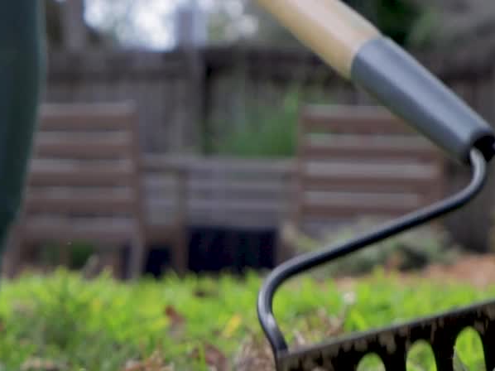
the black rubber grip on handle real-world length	9.8 cm
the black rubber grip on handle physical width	3.1 cm
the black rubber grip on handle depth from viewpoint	89.7 cm
